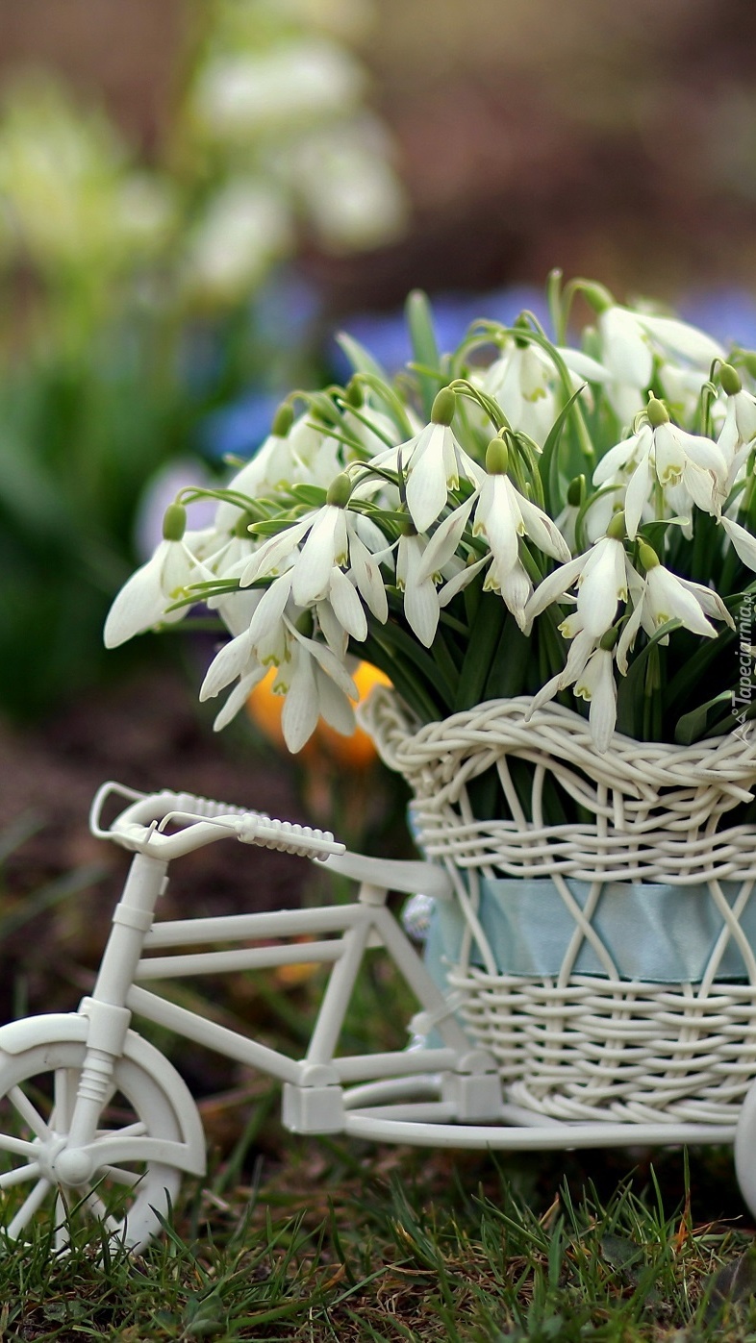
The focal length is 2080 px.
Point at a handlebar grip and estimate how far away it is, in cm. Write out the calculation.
Position in the image: (289, 837)
Endpoints: (239, 826), (344, 849)
Apparent size = √((344 - 239)² + (849 - 826)²) = 107 px
True size ≈ 2.3 cm
Depth = focal length × true size / apparent size = 2080 × 2.3 / 107 = 44.7 cm
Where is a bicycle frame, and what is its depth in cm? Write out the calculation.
Position in the image: (329, 946)
Endpoints: (112, 930), (491, 1062)
Apparent size = √((491 - 112)² + (1062 - 930)²) = 401 px
True size ≈ 9.0 cm
Depth = focal length × true size / apparent size = 2080 × 9.0 / 401 = 46.7 cm
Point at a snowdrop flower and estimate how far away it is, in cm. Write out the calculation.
Position in the image: (498, 534)
Endpoints: (489, 591), (505, 443)
Apparent size = √((505 - 489)² + (591 - 443)²) = 149 px
True size ≈ 3.0 cm
Depth = focal length × true size / apparent size = 2080 × 3.0 / 149 = 41.9 cm
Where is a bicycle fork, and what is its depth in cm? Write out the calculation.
Position in the image: (109, 1011)
Endpoints: (68, 1181), (146, 856)
Apparent size = √((146 - 68)² + (1181 - 856)²) = 334 px
True size ≈ 7.3 cm
Depth = focal length × true size / apparent size = 2080 × 7.3 / 334 = 45.5 cm
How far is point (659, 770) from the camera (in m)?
0.437
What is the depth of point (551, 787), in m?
0.460
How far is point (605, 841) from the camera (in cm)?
44.9
